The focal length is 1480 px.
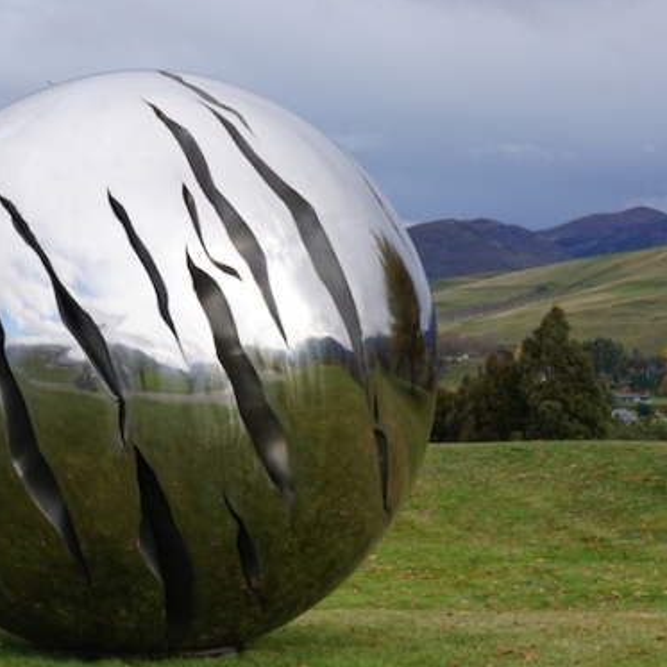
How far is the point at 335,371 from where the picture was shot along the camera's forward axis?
11.2m

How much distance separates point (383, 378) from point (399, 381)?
0.93 feet

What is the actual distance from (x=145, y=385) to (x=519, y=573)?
1804 centimetres

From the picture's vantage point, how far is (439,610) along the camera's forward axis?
22.2 m

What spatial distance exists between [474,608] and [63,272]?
1449cm

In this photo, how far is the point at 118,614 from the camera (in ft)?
38.4

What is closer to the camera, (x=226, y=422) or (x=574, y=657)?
(x=226, y=422)

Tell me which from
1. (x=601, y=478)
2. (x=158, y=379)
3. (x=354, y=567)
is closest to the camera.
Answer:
(x=158, y=379)

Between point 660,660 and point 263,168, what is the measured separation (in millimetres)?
5778

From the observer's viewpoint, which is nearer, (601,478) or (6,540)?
(6,540)

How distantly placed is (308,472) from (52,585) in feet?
7.17

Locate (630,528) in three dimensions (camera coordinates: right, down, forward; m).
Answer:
(6.13, 4.03, 30.75)

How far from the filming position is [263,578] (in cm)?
1167

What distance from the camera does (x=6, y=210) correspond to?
434 inches

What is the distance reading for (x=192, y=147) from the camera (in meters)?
11.3

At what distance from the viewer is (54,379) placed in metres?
10.7

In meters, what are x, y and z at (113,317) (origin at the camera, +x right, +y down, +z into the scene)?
(-1.58, -0.12, 10.65)

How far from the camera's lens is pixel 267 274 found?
36.0ft

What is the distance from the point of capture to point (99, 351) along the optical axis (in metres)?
10.7

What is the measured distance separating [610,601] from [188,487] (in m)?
15.3

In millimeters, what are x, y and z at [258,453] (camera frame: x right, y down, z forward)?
(-558, 888, 11000)

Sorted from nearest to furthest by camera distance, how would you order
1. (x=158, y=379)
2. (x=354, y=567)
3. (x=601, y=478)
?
(x=158, y=379) → (x=354, y=567) → (x=601, y=478)
